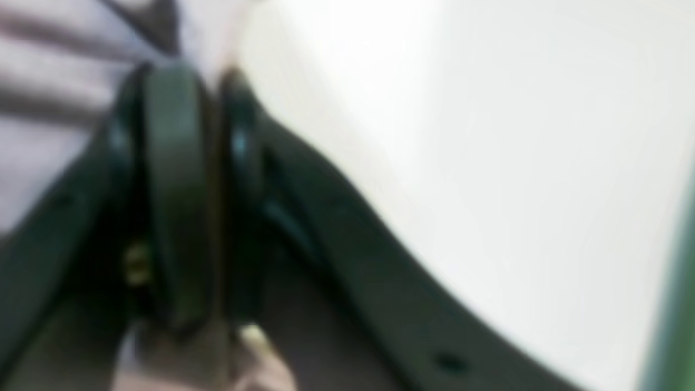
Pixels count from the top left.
Input: Of point <390, 46> and point <679, 30>, which sits deeper in the scene?
Output: point <679, 30>
Input: Which is nearer to us in this shot, point <689, 332> or point <304, 184>?
Output: point <304, 184>
Input: What's the distance to point <7, 123> from the camera position (meters)? Digits only.
Output: 0.123
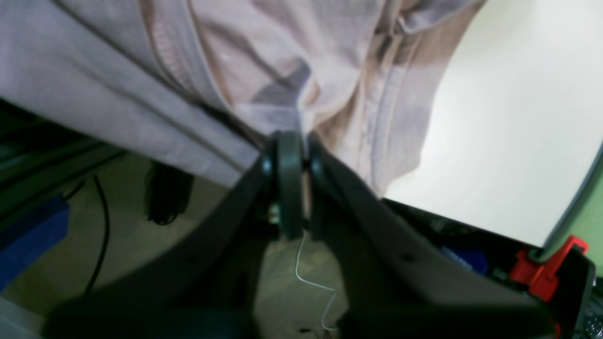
Input: Of point <599, 101> and point <302, 261>, which sits deeper in the scene?
Output: point <302, 261>
Input: Which is nearer to us in this shot, point <114, 211> or point <63, 164>?
Output: point <63, 164>
Input: What's the distance to point <507, 109> from the camera position (meters)? Digits only.
Output: 0.151
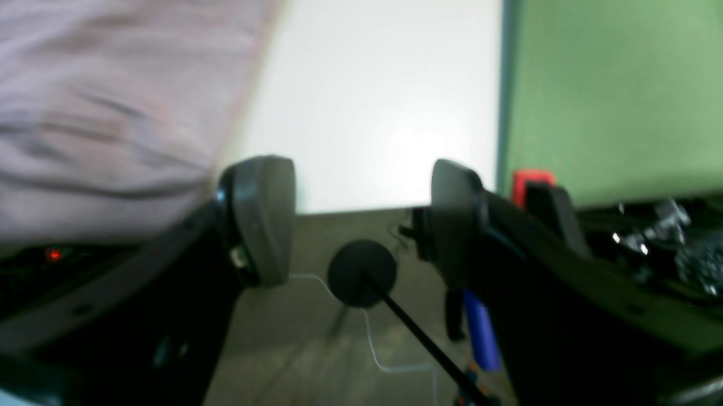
Input: Of point <536, 118> and point <271, 322>, which sits deeper in the scene?
Output: point <271, 322>
Input: Which is nearer to us in this shot, point <41, 169> or point <428, 307>?
Output: point <41, 169>
Input: What's the distance to point <240, 360> from the camera position (meters)? Digits only.
Output: 0.820
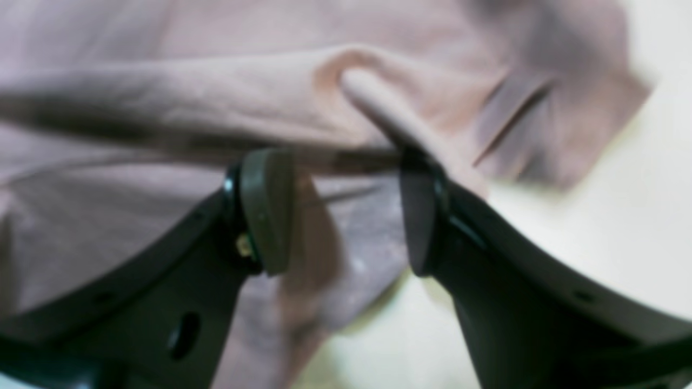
Input: What's the distance to point <688, 186> from the camera position (meters)? Digits only.
Output: 0.111
